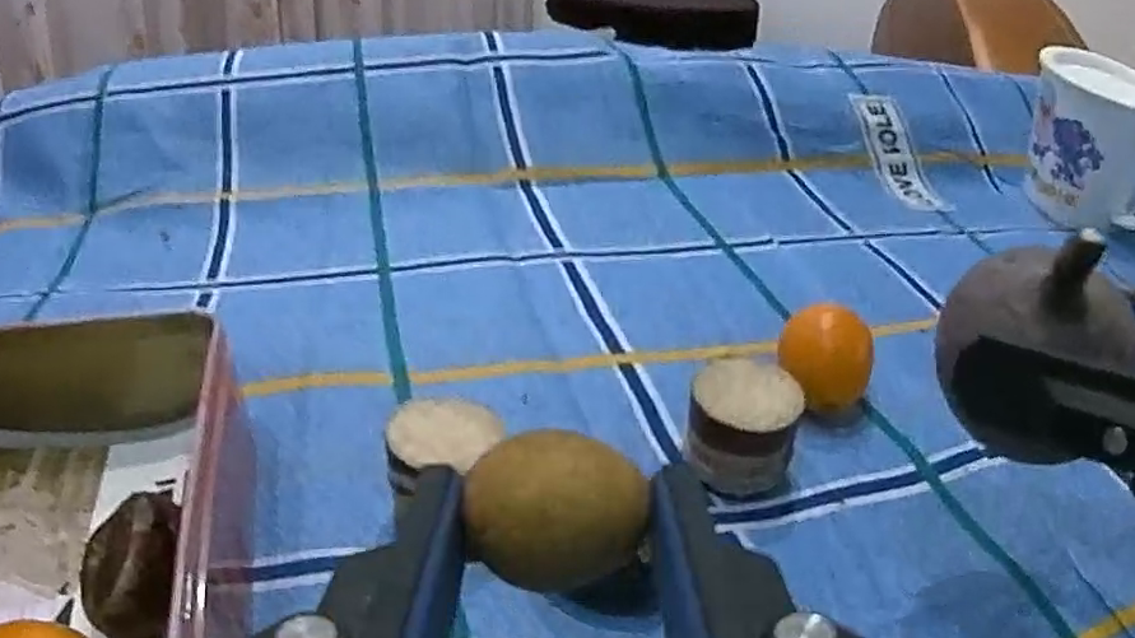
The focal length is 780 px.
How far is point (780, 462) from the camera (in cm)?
21.8
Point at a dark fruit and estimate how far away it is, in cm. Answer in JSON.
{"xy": [135, 568], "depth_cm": 14.6}
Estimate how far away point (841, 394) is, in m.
0.249
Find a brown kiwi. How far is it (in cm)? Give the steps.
Location: (558, 511)
Endpoints: (557, 429), (557, 594)
Size in pixels = 594 − 429 = 165 px
Physical size ≈ 2.5 cm
Distance from the camera = focal length × physical size ÷ size in pixels = 780 × 2.5 ÷ 165 = 11.8 cm
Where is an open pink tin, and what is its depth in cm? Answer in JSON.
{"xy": [224, 441], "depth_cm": 18.5}
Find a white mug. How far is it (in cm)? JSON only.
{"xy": [1091, 154], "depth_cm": 38.8}
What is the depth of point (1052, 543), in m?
0.199
